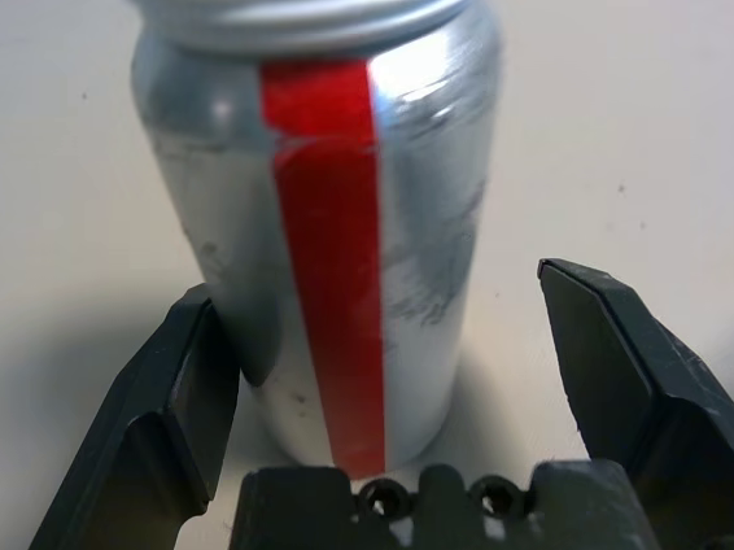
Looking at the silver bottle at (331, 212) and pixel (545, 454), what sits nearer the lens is the silver bottle at (331, 212).
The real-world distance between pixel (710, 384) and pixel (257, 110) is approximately 0.08 metres.
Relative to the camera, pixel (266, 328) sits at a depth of 0.09 metres.
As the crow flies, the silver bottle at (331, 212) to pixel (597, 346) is 0.06 metres.
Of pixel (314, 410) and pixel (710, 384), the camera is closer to pixel (710, 384).
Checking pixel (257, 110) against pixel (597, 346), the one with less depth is pixel (257, 110).
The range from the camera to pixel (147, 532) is 0.08 metres.
